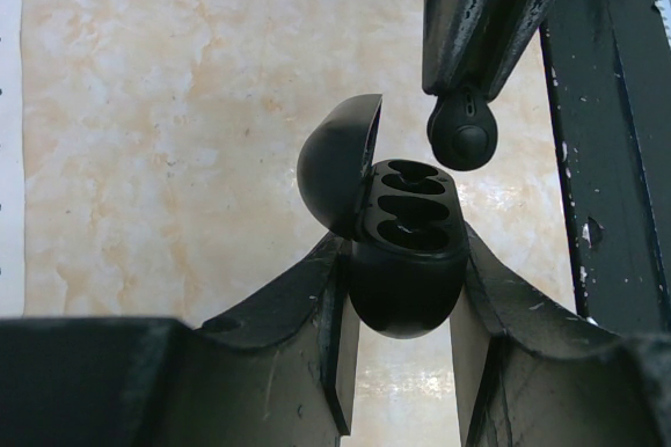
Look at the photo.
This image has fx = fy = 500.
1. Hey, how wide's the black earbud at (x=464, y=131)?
16 millimetres
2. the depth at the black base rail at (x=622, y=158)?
382 millimetres
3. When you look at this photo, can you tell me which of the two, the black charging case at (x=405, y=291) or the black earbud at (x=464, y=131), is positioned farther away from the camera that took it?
The black earbud
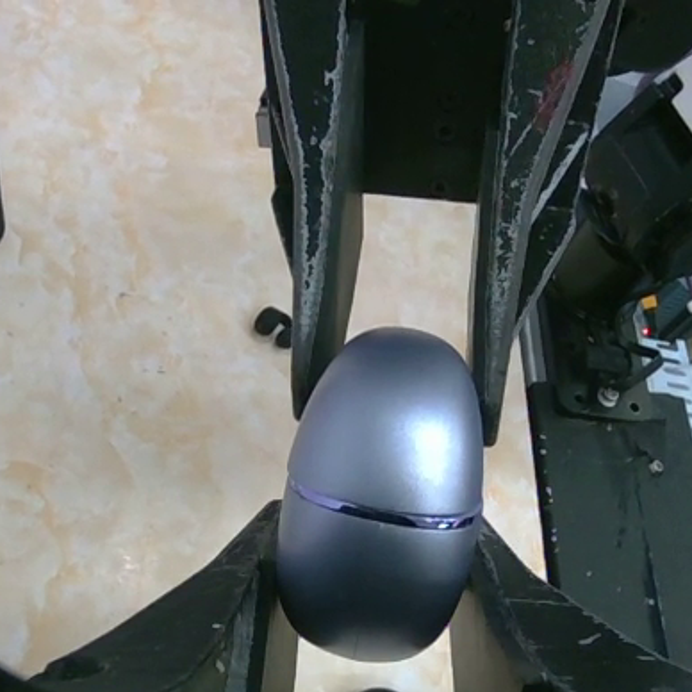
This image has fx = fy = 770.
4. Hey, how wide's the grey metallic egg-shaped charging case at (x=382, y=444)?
25 millimetres
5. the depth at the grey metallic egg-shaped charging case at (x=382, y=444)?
97 millimetres
